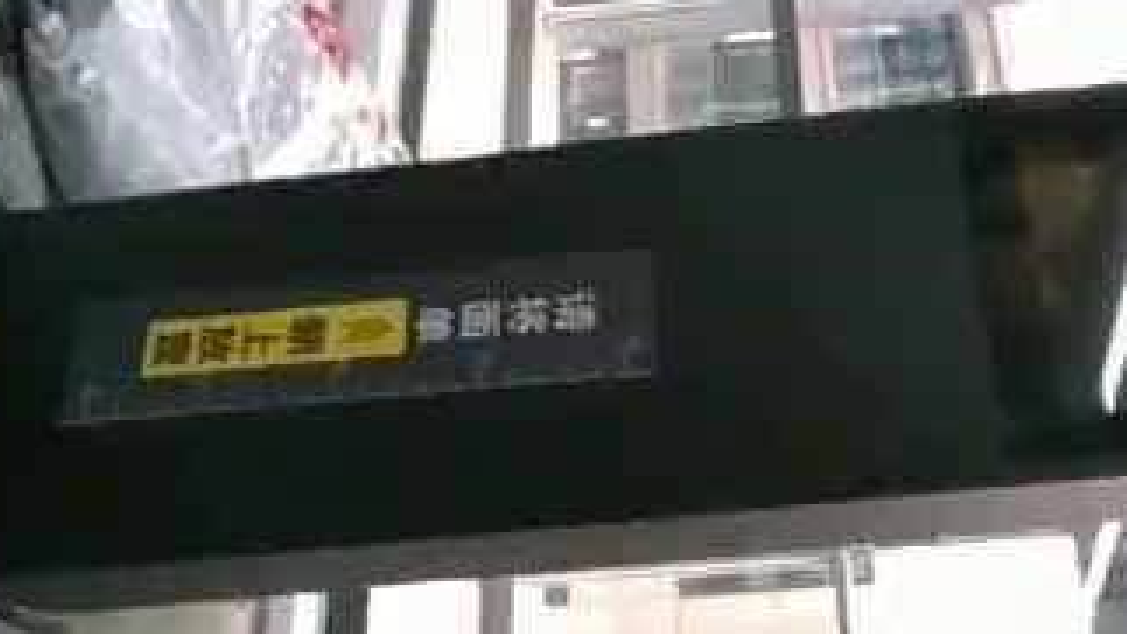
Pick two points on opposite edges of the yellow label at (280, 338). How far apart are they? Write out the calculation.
Real size: about 9.2 cm
Edge pixels: (143, 350), (408, 328)
Apparent size = sqrt((408 - 143)^2 + (350 - 328)^2) = 266 px
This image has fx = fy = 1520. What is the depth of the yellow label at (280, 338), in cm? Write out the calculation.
Distance from the camera = focal length * real size / apparent size = 1520 * 9.2 / 266 = 52.6 cm
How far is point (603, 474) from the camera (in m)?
0.467
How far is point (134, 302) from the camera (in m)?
0.522
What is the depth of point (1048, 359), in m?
0.463
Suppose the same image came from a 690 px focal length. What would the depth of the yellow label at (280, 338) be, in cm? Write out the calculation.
Distance from the camera = focal length * real size / apparent size = 690 * 9.2 / 266 = 23.9 cm
